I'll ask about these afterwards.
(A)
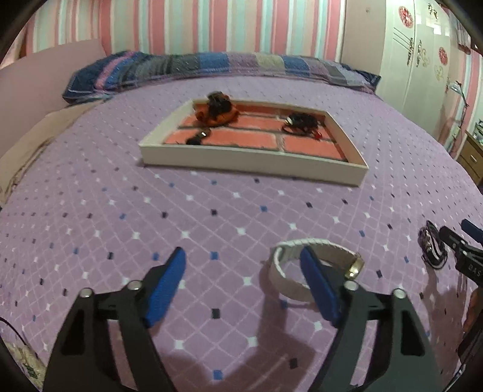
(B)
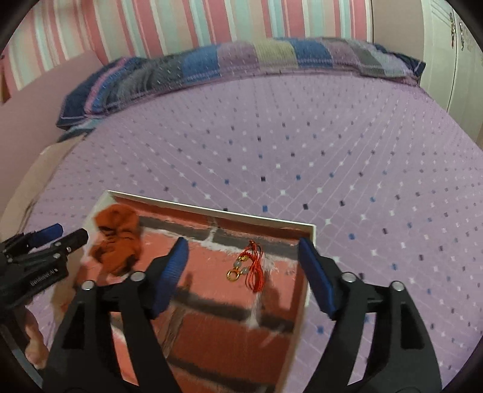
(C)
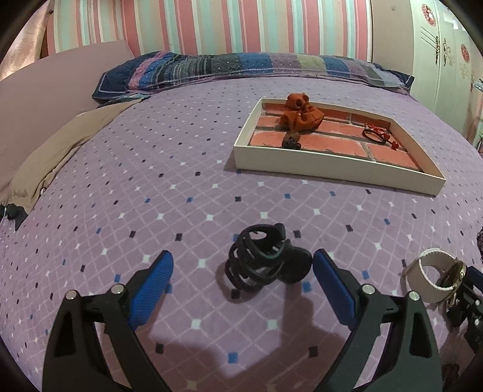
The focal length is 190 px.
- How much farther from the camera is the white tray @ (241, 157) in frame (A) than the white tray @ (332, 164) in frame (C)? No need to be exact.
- 0.03 m
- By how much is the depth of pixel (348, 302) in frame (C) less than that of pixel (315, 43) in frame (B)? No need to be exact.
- 0.54 m
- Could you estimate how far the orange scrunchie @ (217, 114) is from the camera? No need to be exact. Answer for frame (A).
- ~0.33 m
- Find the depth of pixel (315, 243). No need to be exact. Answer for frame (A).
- ~0.15 m
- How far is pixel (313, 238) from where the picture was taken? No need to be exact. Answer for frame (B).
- ~0.17 m
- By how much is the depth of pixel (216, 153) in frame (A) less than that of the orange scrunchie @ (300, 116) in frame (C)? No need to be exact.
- 0.07 m
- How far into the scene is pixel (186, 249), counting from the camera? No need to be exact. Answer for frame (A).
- ~0.16 m
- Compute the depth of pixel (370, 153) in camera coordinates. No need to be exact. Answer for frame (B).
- ~0.28 m
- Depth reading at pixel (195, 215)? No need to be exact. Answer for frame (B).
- ~0.23 m
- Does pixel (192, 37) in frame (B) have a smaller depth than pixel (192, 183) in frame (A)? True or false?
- false
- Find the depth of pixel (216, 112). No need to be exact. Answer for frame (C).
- ~0.43 m
